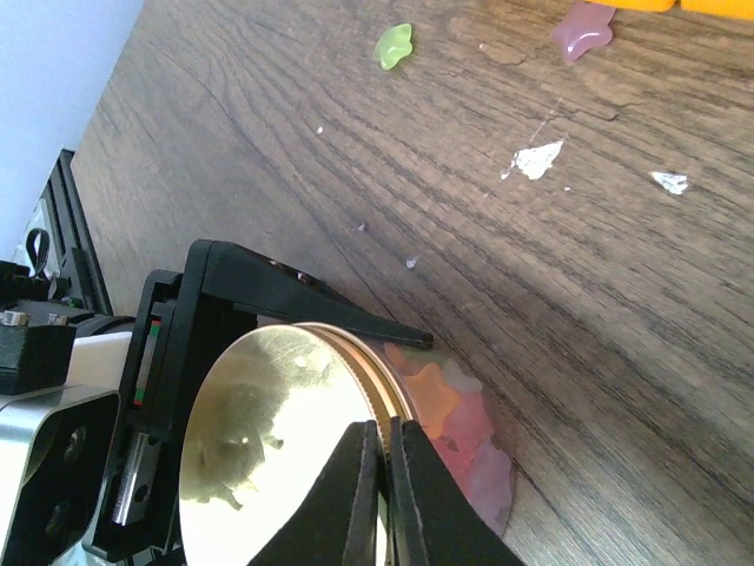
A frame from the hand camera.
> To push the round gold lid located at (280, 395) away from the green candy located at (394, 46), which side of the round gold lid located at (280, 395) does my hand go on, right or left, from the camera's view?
right
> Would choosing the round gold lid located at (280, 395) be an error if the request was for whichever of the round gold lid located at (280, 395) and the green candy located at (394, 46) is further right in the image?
yes
